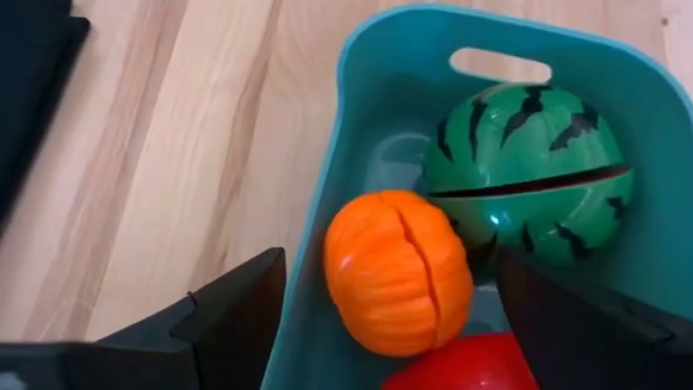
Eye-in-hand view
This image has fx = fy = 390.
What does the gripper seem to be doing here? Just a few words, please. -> Handling toy produce in a bin
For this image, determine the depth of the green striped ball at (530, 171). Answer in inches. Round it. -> 4 inches
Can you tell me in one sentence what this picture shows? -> A black gripper reaches over a teal bin on a wooden surface, with a green striped watermelon-like toy, a ridged orange toy and a partly visible red object in the bin.
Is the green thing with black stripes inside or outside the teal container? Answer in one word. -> Inside
